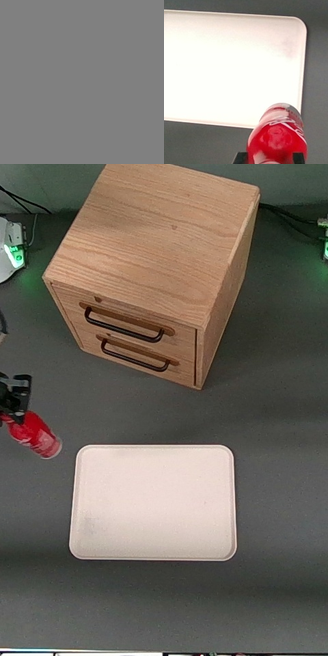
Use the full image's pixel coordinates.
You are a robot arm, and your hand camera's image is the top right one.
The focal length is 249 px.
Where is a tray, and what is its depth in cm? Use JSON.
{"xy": [202, 68], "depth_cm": 59.6}
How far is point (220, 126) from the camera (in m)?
0.598
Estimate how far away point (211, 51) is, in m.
0.593
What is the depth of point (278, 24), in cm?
57.9
